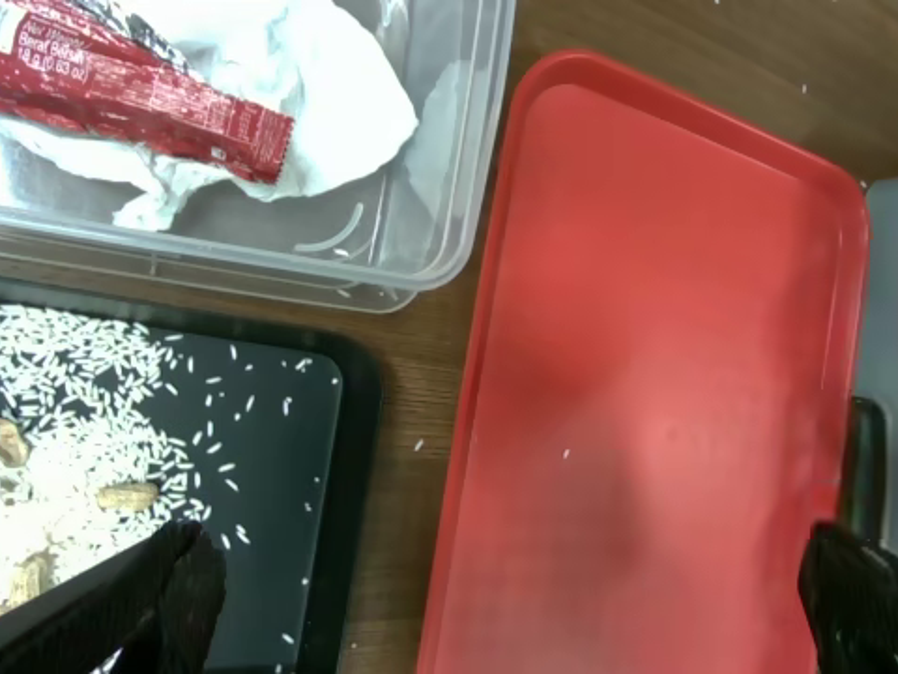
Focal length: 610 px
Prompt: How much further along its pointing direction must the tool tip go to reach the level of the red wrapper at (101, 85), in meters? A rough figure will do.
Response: 0.16 m.

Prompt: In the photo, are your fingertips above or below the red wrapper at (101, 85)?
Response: Below.

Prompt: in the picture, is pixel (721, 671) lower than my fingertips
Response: Yes.

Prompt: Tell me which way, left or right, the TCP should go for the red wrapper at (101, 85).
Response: Left.

